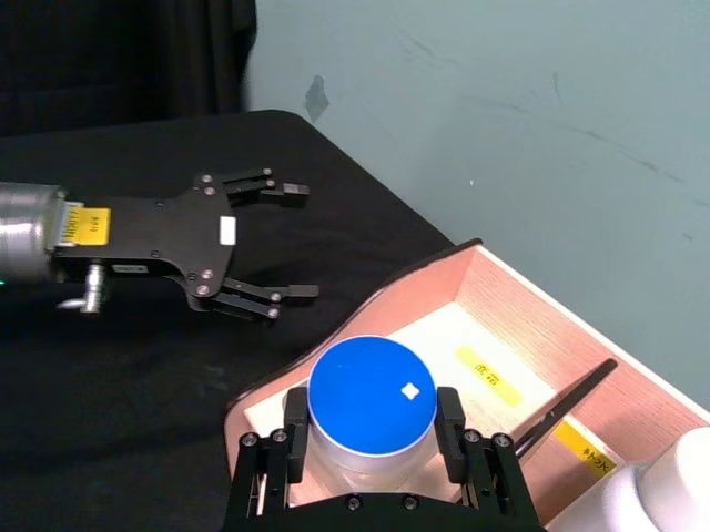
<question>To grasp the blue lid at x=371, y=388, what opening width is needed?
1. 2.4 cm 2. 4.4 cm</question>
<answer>2.</answer>
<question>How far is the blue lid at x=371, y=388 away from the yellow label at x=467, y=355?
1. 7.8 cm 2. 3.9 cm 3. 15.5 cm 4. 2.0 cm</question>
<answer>3.</answer>
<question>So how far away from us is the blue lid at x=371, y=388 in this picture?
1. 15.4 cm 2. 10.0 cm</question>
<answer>1.</answer>
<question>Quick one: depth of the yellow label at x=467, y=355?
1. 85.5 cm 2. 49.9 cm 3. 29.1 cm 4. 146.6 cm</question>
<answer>3.</answer>
